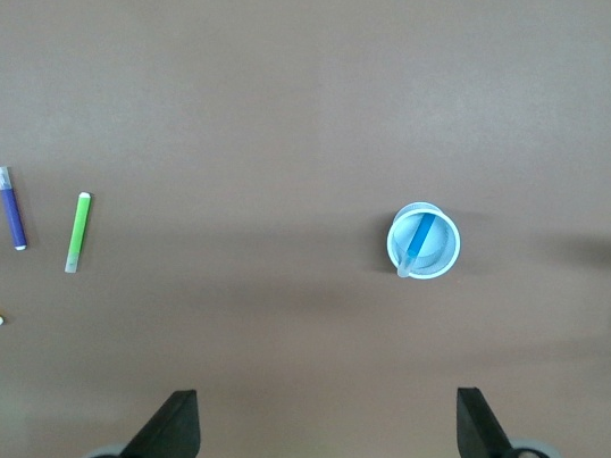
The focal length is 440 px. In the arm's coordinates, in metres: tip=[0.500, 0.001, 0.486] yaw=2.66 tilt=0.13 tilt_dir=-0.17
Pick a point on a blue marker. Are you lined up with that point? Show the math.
Blue marker: pixel (413, 250)
Going straight down, the gripper lands at: (386, 224)
Error right in the image ≈ 0.039 m
Error up in the image ≈ -0.027 m
Image right, in the arm's axes = (cos(yaw), sin(yaw)) = (cos(2.66), sin(2.66)) = (-0.886, 0.463)
Image up, in the arm's axes = (-sin(yaw), cos(yaw)) = (-0.463, -0.886)
Move = error right × image right + error up × image up = 0.039 × (-0.886, 0.463) + (-0.027) × (-0.463, -0.886) = (-0.022, 0.042) m
New position = tip + move = (0.500, 0.001) + (-0.022, 0.042) = (0.478, 0.043) m
Distance to move = √((-0.022)² + 0.042²) = 0.047 m
Lined up (within 0.02 m)? 0.047 ≥ 0.02, so no
